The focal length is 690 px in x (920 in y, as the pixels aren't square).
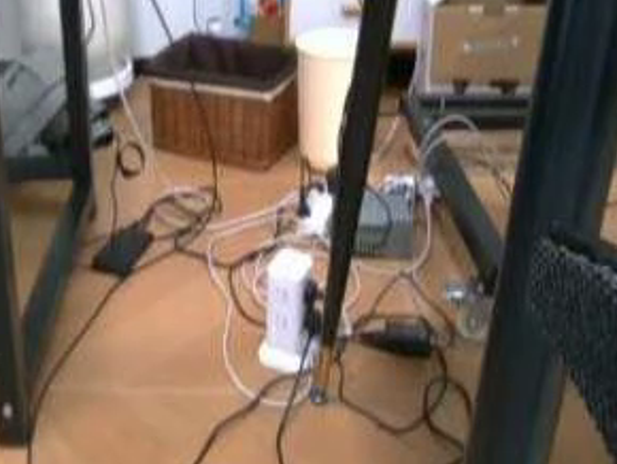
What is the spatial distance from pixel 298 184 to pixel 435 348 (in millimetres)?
690

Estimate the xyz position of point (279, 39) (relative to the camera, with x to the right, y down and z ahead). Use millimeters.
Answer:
(-105, -506, 2437)

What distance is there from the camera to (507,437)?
1.364 ft

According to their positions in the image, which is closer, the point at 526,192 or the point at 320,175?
the point at 526,192

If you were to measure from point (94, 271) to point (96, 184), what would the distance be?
409mm

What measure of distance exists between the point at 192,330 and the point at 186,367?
0.333 ft

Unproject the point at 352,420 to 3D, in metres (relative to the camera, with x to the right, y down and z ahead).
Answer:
(0.074, 0.250, 1.240)

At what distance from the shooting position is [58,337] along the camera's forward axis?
1.366 meters

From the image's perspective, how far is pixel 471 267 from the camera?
1673mm

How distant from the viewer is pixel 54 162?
172.6cm

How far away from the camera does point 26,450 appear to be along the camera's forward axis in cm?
111.4

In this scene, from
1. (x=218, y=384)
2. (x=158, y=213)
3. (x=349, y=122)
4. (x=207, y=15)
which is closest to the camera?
(x=349, y=122)

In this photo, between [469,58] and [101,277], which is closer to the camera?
[101,277]

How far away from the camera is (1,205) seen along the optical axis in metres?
0.994

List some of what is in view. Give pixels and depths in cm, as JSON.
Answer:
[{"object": "black table leg", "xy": [575, 105], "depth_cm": 36.6}]

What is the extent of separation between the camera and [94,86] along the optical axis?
2300 mm

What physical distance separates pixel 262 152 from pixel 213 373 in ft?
2.648

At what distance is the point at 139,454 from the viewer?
113.2cm
